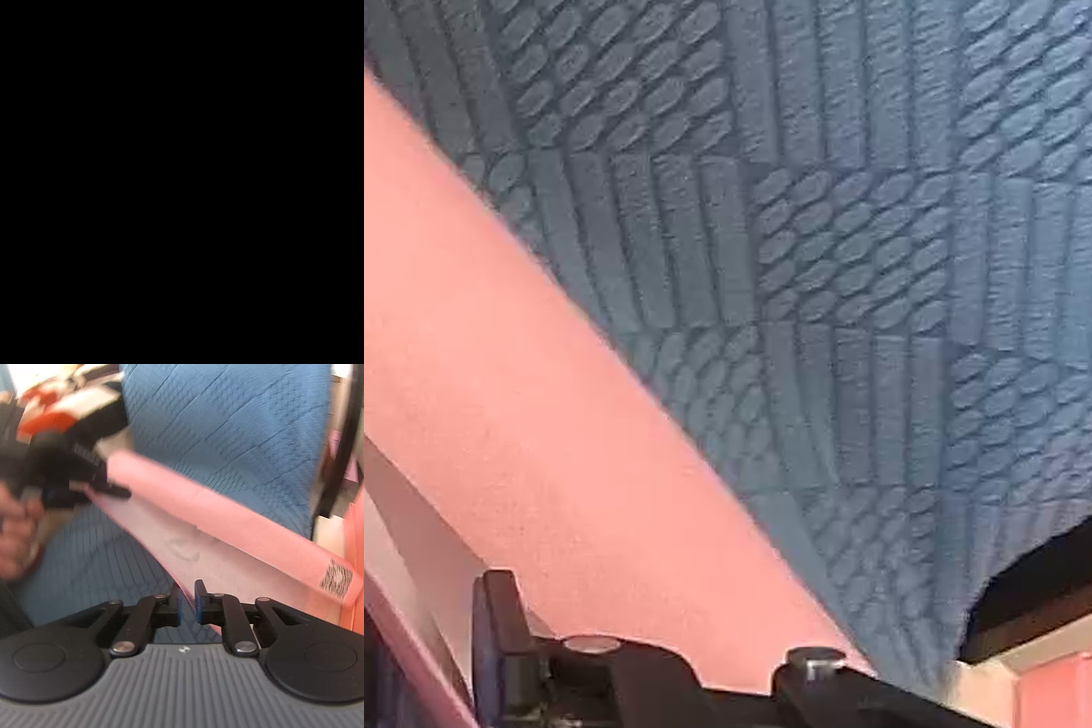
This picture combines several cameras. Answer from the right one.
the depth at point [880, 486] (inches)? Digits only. 15.5
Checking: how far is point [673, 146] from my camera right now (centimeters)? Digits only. 31.8
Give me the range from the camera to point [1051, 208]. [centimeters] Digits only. 32.5
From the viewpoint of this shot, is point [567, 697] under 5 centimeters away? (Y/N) N
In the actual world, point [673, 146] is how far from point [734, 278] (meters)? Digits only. 0.050
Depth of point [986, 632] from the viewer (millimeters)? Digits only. 436
